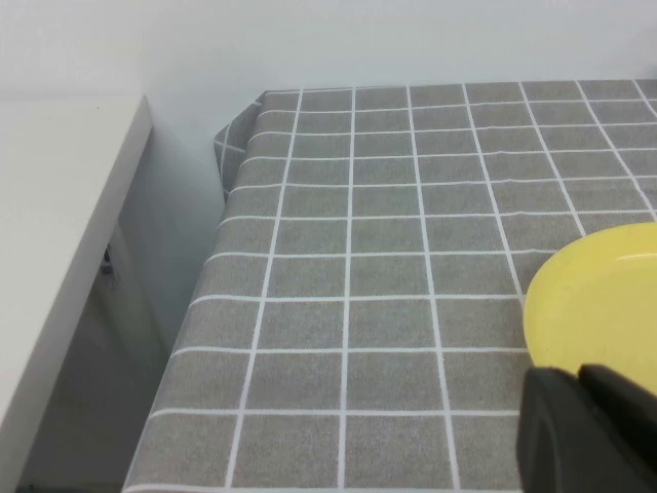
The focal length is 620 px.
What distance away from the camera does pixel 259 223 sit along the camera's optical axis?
1.390ft

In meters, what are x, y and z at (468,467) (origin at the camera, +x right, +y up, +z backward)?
(0.063, -0.093, -0.272)

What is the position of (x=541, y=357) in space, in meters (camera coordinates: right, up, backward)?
(0.108, -0.051, -0.310)

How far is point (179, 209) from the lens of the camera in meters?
0.67

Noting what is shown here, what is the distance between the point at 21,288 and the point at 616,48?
1.670ft

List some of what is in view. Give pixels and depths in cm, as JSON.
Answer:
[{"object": "plate", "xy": [605, 294], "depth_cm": 34.8}]

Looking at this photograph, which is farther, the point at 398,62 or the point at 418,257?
the point at 398,62

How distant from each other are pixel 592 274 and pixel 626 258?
0.03 metres

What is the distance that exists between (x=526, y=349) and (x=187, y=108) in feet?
1.34

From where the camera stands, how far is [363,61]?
0.56m

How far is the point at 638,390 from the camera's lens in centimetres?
9.9

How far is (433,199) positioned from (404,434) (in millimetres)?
194

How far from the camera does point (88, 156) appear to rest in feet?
1.68

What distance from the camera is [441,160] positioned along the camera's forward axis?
0.47m

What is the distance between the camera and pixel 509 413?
0.957 ft

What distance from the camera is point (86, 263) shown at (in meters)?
0.43

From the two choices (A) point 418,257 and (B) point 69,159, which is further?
(B) point 69,159

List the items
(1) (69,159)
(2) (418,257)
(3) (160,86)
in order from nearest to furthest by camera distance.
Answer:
(2) (418,257) → (1) (69,159) → (3) (160,86)
